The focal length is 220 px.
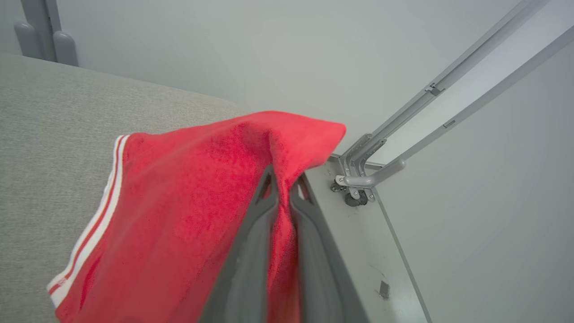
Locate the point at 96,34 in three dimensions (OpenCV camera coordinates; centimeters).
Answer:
(-43.8, -28.9, 48.6)

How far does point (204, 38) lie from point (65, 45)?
32.0cm

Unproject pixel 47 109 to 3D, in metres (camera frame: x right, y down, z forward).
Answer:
(-0.275, -0.058, 0.240)

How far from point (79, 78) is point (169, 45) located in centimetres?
29.3

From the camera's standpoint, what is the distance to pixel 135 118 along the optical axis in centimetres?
29.1

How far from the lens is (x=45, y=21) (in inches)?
16.86

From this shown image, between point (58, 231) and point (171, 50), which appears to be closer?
point (58, 231)

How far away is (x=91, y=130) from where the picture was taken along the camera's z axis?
250 mm

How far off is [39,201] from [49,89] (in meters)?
0.161

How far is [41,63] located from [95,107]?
0.113 metres

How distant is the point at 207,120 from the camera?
36.2 cm

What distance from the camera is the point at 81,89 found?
28.2 centimetres

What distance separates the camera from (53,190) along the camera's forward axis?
198mm

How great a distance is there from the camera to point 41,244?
6.79 inches

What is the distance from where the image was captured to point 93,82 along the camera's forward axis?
0.300m

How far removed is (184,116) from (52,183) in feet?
0.587

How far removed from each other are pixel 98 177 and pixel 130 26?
0.446 meters

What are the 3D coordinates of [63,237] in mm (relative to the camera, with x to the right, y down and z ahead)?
(-194, 68, 183)

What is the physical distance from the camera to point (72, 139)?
0.765 ft
